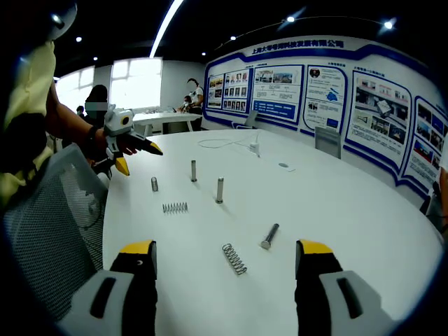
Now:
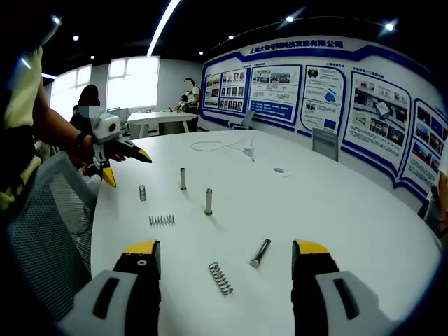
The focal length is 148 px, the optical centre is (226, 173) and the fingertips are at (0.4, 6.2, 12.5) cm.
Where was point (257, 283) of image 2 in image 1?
[267, 264]
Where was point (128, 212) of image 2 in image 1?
[140, 202]
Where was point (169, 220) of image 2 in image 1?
[182, 208]
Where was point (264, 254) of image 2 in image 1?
[273, 236]
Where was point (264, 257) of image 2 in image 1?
[273, 239]
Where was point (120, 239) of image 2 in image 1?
[133, 227]
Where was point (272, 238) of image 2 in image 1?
[280, 223]
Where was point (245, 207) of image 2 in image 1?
[253, 196]
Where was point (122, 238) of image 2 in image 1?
[134, 226]
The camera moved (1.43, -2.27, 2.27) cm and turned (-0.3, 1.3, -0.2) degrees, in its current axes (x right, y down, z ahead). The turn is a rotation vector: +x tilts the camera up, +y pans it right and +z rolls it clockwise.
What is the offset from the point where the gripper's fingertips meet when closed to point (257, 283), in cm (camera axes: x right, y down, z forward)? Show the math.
Match in image 1: (267, 264)
Lens distortion: too large to triangulate
Depth ≈ 16.7 cm
Right of the camera ≈ 4.5 cm
Down from the camera ≈ 16.0 cm
From the fingertips = (right, down, depth) − fingertips = (4.5, 16.0, 16.7) − (0.4, 6.2, 12.5) = (4.1, 9.8, 4.2) cm
Is that point where the fingertips would close? no
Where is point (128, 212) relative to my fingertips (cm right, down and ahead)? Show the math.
Match in image 1: (140, 202)
Lens distortion: too large to triangulate
Depth ≈ 26.1 cm
Right of the camera ≈ -21.4 cm
Down from the camera ≈ 8.5 cm
From the fingertips = (right, down, depth) − fingertips = (-21.4, 8.5, 26.1) − (0.4, 6.2, 12.5) = (-21.8, 2.3, 13.6) cm
Is that point where the fingertips would close? no
